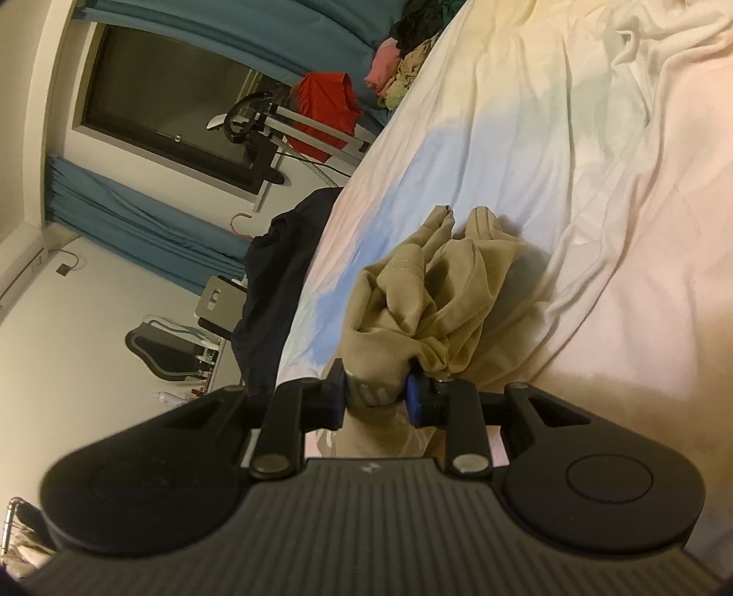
estimated depth of the point at (441, 185)	34cm
the red cloth at (327, 109) observed depth	117cm
farther from viewpoint the point at (578, 309) vs the point at (169, 154)	the point at (169, 154)
real distance the dark navy garment at (279, 275) to the red cloth at (327, 109)	80cm
the point at (527, 34) observed depth	28cm
excess range of the point at (273, 179) relative to the point at (418, 51)	71cm
shallower of the point at (425, 200) and the dark navy garment at (279, 275)	the point at (425, 200)
